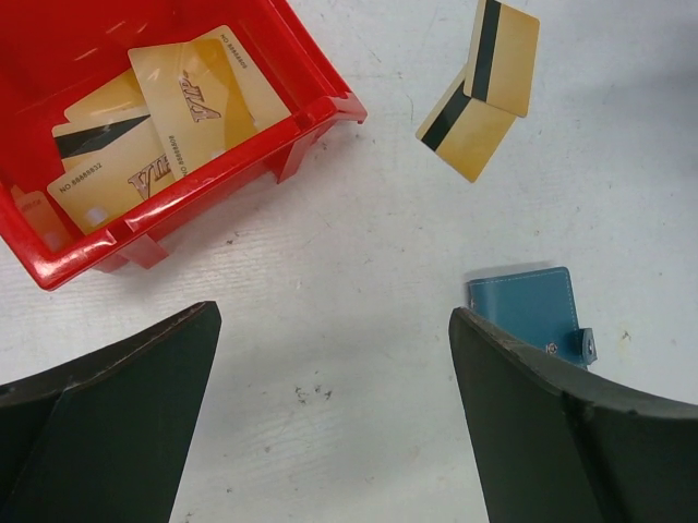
(1) In photo terms, if a rope tied to the red plastic bin at [61, 48] is pulled leftwards, does the red plastic bin at [61, 48] move toward the centre or away from the centre?
[1] toward the centre [2] away from the centre
Solution: [2]
(2) If the gold credit card at [505, 33] were nudged away from the picture's centre line, which way would it travel, right or left?
[1] right [2] left
Solution: [1]
(3) If the red plastic bin at [61, 48] were slid straight up to the top edge of the photo, would it still be in the left half?
[1] no [2] yes
Solution: [2]
